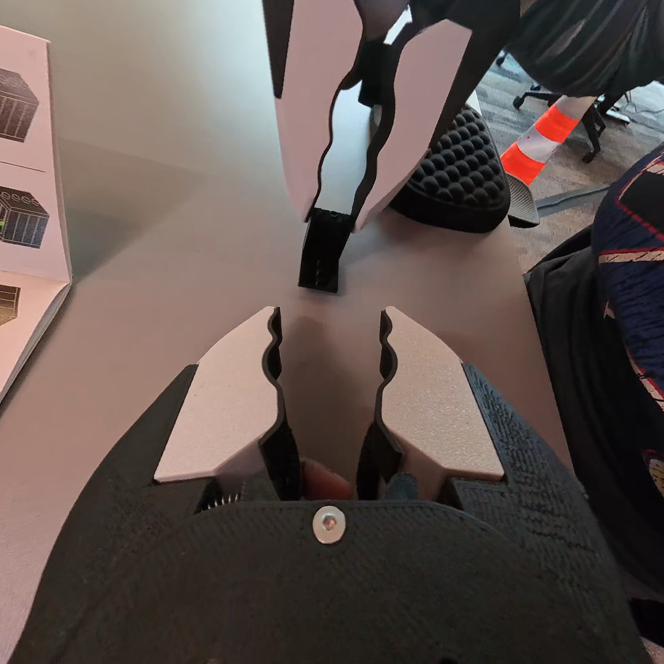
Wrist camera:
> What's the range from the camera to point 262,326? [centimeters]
11.0 centimeters
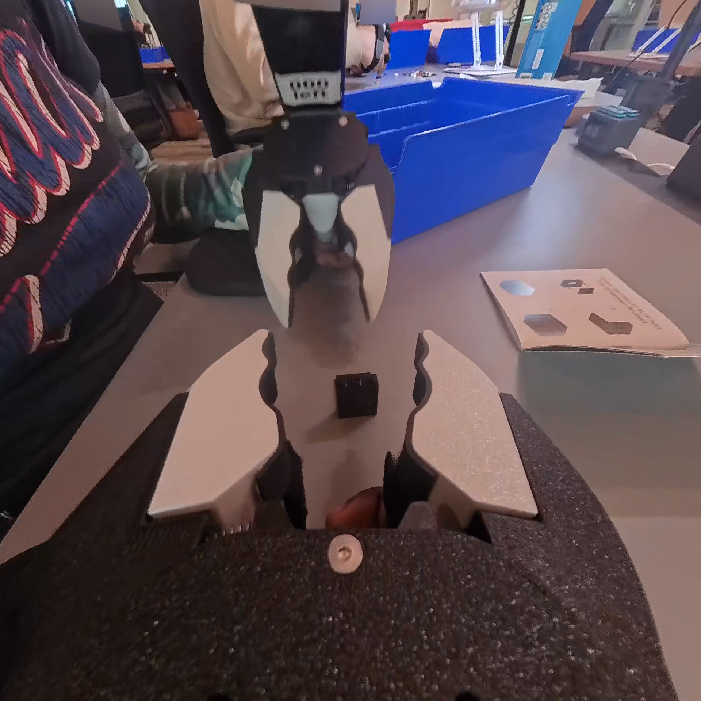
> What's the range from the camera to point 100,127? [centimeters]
22.0 centimeters
